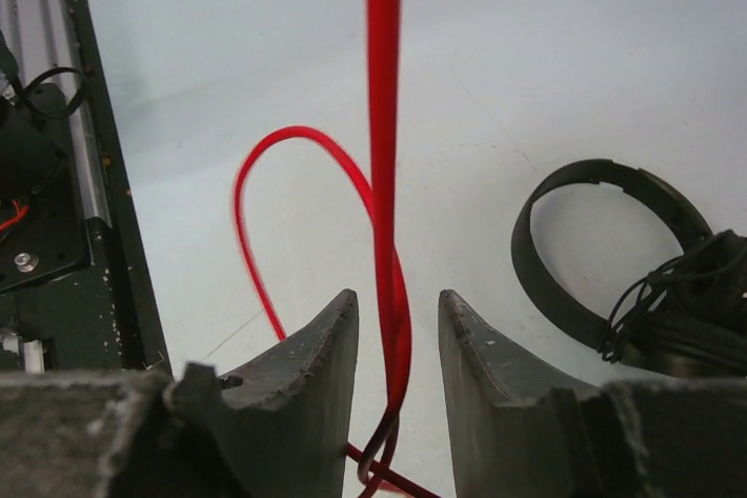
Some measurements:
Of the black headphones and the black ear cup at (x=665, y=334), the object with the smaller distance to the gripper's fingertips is the black ear cup.
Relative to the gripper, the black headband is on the right.
